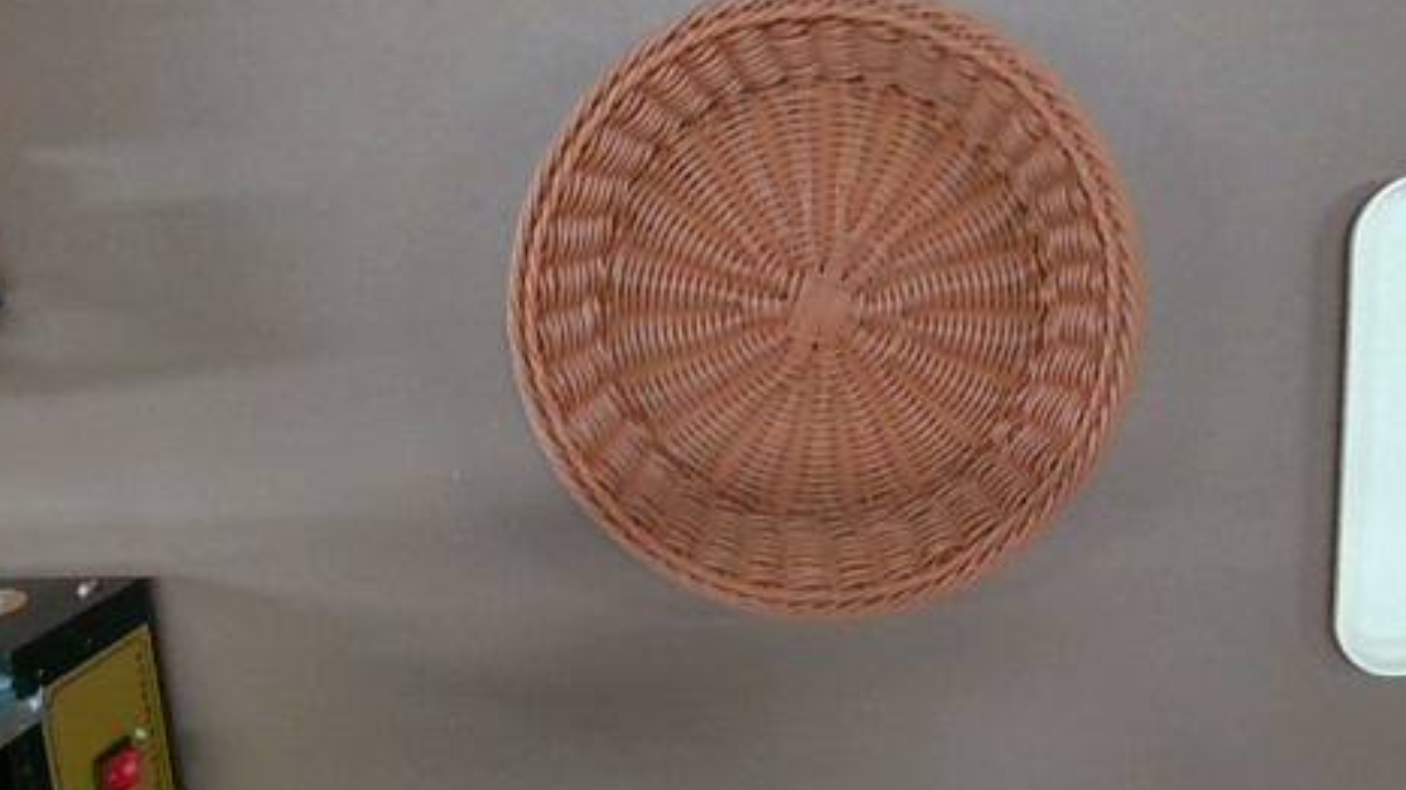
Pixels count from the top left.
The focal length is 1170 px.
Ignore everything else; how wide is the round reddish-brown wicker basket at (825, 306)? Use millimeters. 292 millimeters.
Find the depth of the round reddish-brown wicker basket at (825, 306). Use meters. 0.582 meters.
